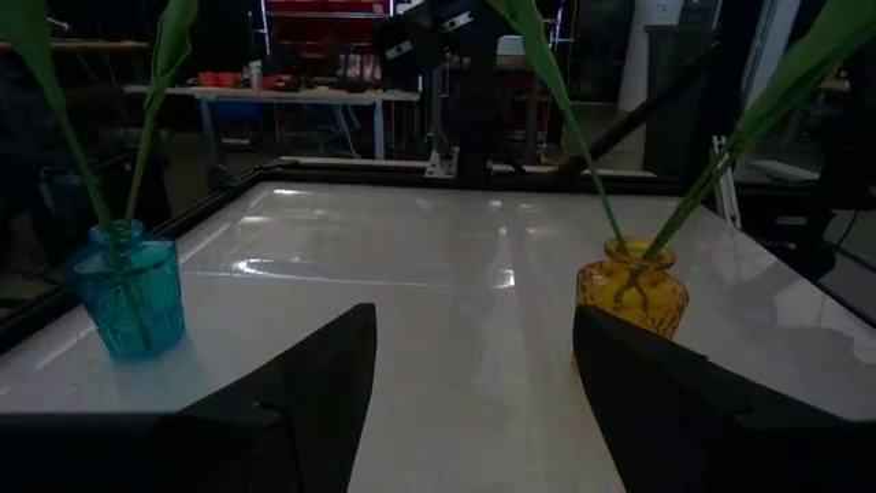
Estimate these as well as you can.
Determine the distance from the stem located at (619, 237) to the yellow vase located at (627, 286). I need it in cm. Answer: Roughly 4.0cm.
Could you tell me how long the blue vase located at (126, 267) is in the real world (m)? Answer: Roughly 0.105m.
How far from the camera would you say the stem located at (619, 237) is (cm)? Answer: Roughly 31.0cm.
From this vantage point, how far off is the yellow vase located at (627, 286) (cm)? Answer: Roughly 28.7cm.
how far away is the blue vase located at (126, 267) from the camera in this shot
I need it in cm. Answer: Roughly 31.1cm.
